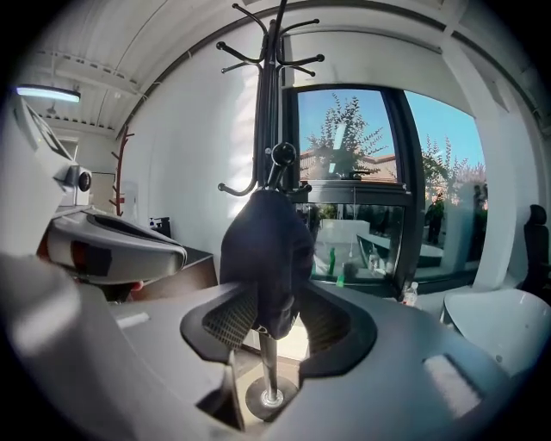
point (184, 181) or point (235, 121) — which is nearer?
point (235, 121)

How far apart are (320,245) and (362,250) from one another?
0.291 metres

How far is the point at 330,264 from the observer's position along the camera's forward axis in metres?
0.838

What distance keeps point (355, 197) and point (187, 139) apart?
39.80 inches

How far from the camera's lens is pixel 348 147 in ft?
2.142

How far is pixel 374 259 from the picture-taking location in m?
0.745

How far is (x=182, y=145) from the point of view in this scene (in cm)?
61.7

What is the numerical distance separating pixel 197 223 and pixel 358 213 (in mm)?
931

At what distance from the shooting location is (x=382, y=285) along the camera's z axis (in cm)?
64.7

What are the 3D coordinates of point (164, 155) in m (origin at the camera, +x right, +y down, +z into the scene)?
(-0.792, -0.443, 0.685)

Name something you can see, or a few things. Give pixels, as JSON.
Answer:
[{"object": "cap", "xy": [268, 251]}]

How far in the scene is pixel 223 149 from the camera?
53.5 centimetres

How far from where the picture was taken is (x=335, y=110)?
0.644 meters

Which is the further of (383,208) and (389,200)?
(383,208)

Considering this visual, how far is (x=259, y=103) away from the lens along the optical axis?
215 mm

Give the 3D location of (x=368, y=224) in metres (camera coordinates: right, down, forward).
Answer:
(0.579, 0.036, 0.731)

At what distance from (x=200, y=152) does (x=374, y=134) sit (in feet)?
3.301
